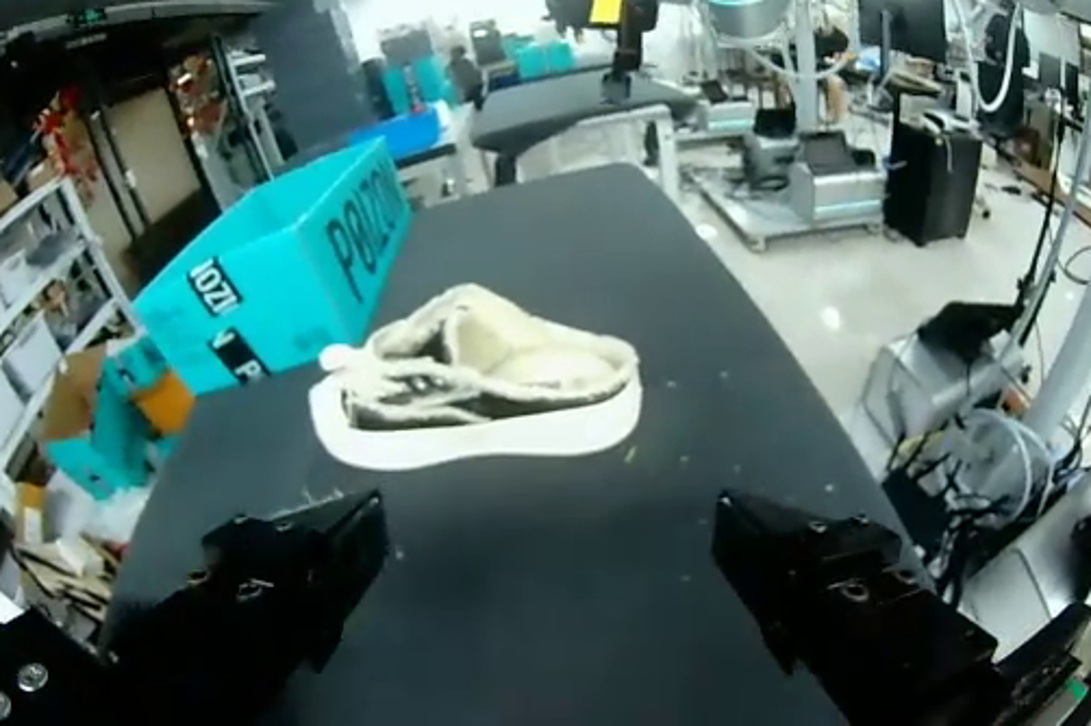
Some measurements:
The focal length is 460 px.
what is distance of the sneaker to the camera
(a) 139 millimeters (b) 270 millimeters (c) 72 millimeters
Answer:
b
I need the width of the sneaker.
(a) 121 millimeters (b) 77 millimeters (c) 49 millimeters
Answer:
a
